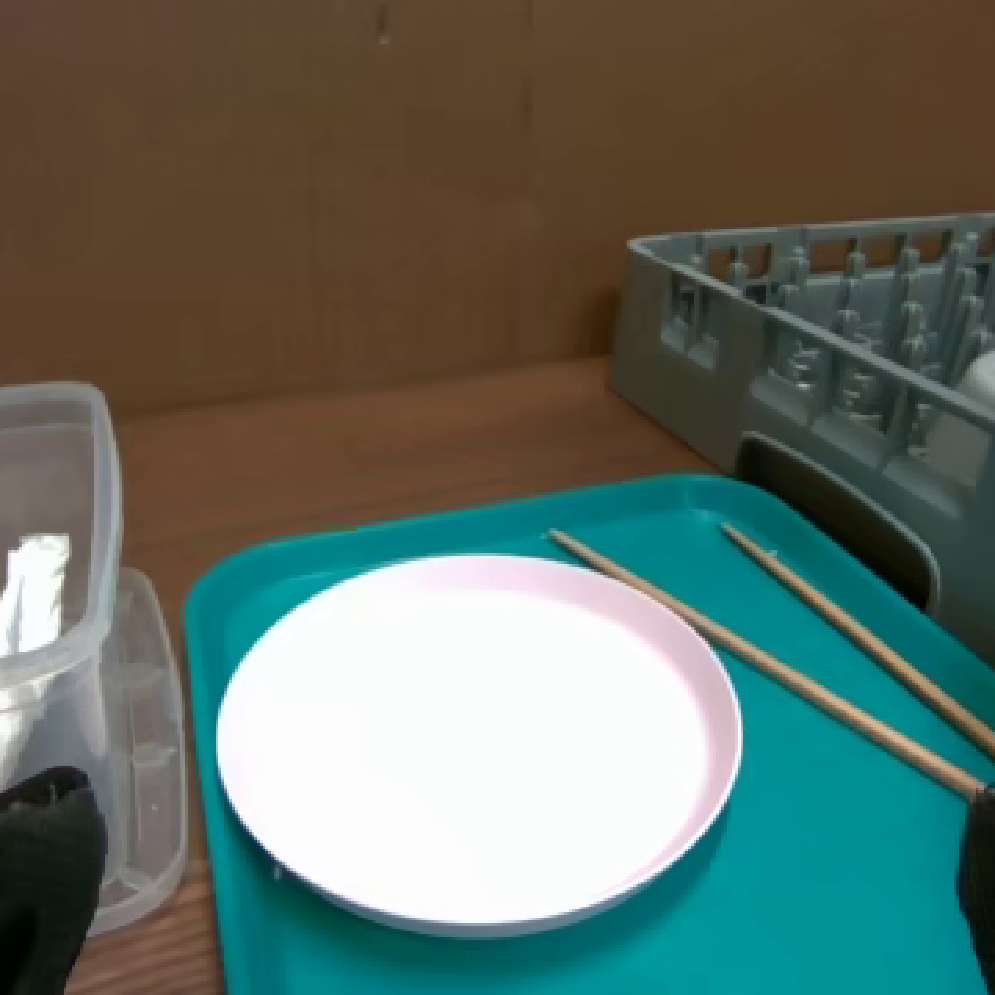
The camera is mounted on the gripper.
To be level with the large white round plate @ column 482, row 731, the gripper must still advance 19.4 cm.
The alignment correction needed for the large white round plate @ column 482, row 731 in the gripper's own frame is 2.0 cm to the left and 15.4 cm down.
